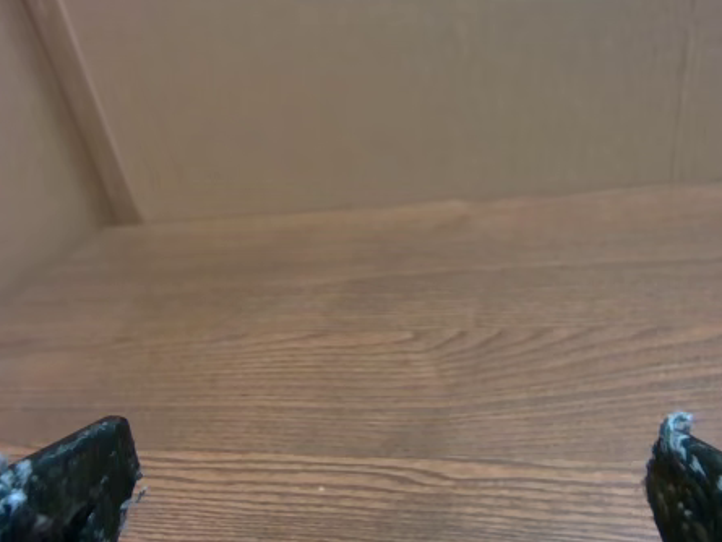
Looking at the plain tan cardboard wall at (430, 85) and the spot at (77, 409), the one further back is the plain tan cardboard wall at (430, 85).
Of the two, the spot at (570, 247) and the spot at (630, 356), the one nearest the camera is the spot at (630, 356).
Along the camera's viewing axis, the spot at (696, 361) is 325 millimeters out.
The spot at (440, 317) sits 426 millimeters from the camera.
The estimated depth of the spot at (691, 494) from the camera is 79 millimeters.
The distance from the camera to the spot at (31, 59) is 676 millimeters.
